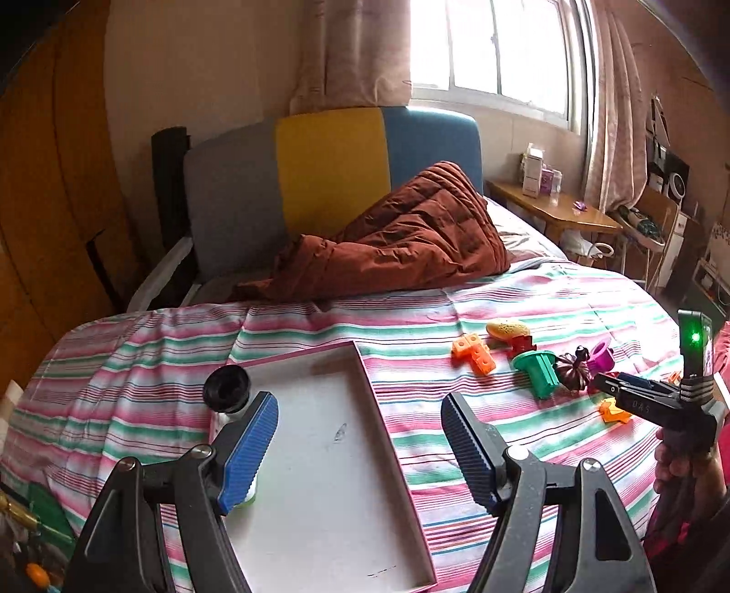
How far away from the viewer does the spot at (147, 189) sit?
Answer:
About 97.2 centimeters from the camera.
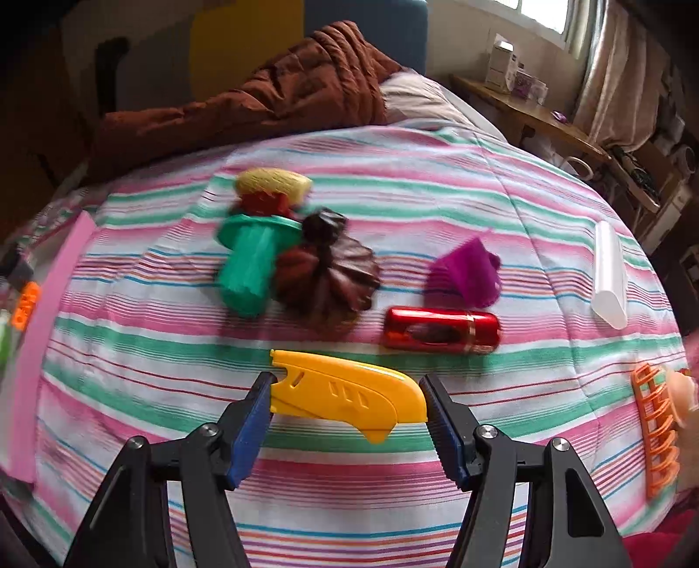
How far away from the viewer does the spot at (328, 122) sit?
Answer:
About 30.0 centimeters from the camera.
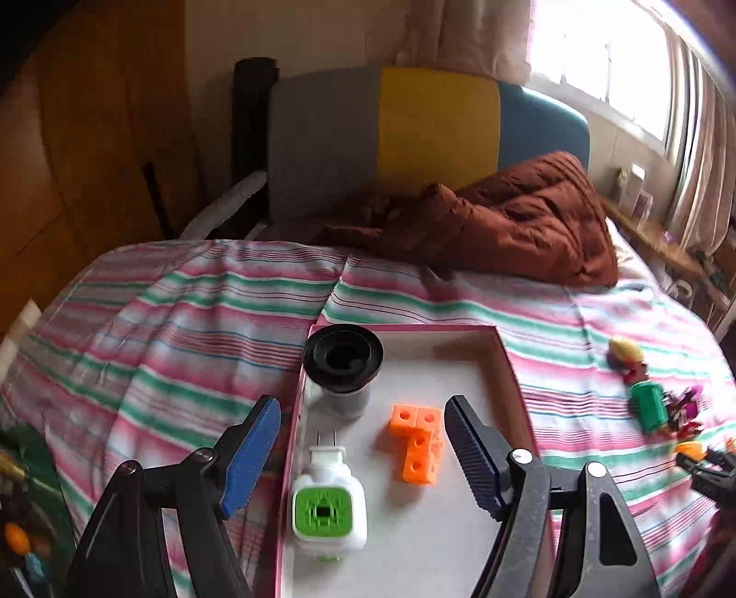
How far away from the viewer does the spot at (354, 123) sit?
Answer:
About 71.7 centimeters from the camera.
